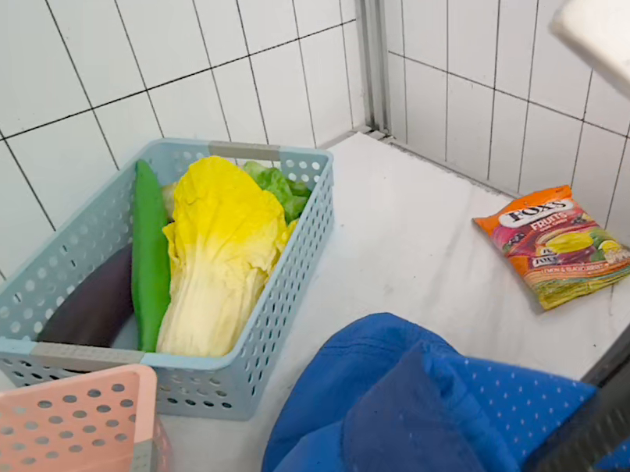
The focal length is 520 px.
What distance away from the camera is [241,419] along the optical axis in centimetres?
44.6

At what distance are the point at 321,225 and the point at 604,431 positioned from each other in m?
0.480

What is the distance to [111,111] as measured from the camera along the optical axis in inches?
24.64

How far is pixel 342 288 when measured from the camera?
1.791 ft

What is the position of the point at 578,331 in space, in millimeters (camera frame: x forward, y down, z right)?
(459, 86, 253)

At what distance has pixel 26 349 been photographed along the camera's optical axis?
435 millimetres

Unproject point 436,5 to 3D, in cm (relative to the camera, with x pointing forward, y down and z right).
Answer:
(67.6, -27.6, 15.9)

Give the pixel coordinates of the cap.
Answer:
(398, 457)

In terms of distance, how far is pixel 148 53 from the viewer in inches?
24.68

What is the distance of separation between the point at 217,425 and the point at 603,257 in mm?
391

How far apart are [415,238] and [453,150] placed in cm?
22.2

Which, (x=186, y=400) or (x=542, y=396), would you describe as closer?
(x=542, y=396)

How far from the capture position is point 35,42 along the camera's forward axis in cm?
56.5

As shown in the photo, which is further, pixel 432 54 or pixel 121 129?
pixel 432 54

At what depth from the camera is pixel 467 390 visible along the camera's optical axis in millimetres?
124

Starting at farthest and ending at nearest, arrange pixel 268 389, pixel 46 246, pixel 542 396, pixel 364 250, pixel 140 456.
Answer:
pixel 364 250 → pixel 46 246 → pixel 268 389 → pixel 140 456 → pixel 542 396

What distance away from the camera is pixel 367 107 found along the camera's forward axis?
2.830ft

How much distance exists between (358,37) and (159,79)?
0.298m
